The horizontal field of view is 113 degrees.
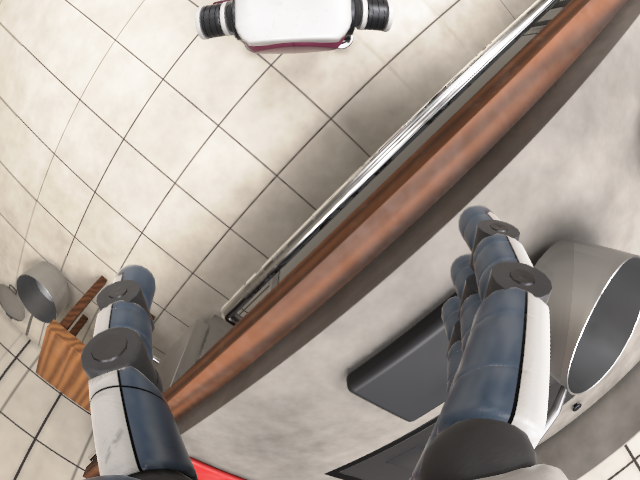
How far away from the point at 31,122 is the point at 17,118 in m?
0.13

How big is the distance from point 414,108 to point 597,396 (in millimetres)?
1305

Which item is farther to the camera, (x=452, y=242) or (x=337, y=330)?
(x=337, y=330)

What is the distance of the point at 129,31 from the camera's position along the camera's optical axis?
995 mm

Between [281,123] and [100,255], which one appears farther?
[100,255]

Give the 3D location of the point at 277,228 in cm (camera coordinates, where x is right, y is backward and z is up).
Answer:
(-18.6, -141.0, 5.0)

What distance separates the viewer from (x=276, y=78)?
3.739 feet

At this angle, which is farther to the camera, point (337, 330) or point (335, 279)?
point (335, 279)

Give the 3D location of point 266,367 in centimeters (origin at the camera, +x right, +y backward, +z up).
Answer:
(-9.9, -56.2, -23.6)

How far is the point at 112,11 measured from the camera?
0.94 m

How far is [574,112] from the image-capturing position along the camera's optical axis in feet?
1.18

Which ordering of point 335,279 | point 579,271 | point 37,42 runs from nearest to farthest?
point 579,271 < point 335,279 < point 37,42

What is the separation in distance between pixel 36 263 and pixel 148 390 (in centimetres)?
213.1

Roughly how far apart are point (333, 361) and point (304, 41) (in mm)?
669

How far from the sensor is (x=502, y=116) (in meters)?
0.43

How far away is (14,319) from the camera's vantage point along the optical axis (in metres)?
1.60

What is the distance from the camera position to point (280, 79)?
3.747ft

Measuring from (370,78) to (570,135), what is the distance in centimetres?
92.8

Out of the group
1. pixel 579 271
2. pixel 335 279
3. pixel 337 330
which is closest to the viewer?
pixel 579 271

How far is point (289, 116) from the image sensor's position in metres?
1.21

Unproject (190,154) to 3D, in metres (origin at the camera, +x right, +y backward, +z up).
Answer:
(-0.542, -1.250, 0.358)

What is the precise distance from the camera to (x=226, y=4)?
618mm

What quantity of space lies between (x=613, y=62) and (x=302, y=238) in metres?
0.69
